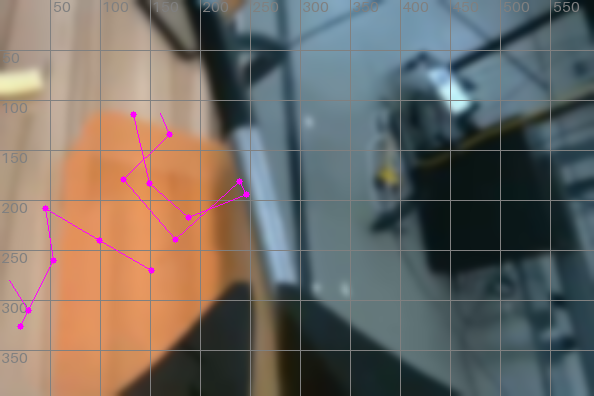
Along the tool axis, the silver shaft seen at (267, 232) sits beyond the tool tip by 101 millimeters.
